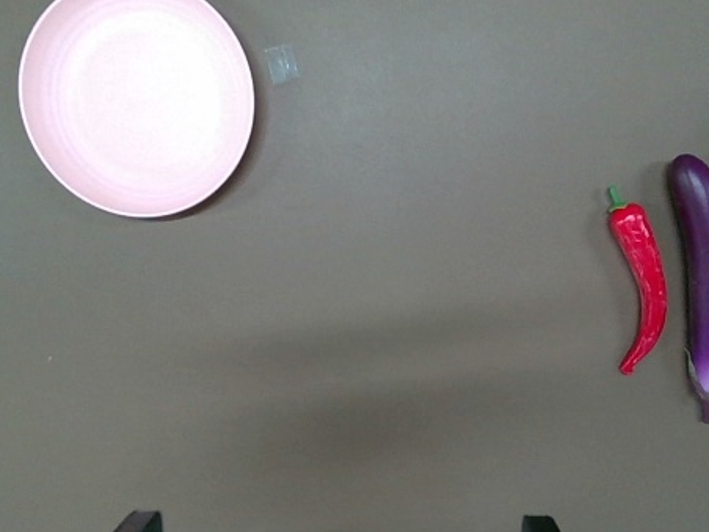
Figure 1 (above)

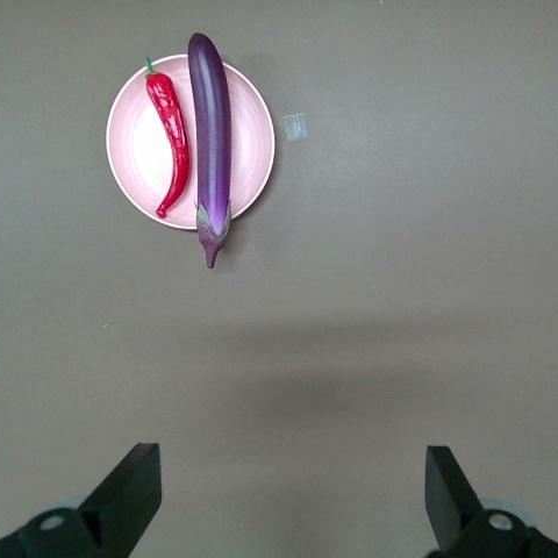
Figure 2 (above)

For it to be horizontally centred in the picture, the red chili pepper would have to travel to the right.
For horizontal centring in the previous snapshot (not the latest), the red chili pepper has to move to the left.
